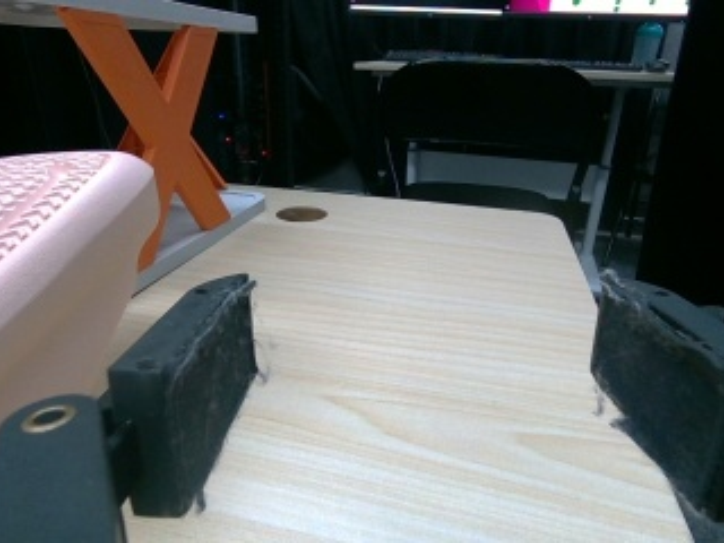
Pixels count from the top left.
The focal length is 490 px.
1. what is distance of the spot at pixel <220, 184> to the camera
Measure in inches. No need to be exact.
~20 in
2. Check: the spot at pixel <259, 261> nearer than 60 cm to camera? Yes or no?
Yes
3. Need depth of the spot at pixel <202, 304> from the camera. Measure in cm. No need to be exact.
~8 cm
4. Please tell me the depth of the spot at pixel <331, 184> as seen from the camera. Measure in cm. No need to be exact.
~246 cm
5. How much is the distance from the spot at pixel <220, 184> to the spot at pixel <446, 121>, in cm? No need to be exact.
~64 cm
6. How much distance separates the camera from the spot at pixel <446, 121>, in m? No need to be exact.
~1.02 m
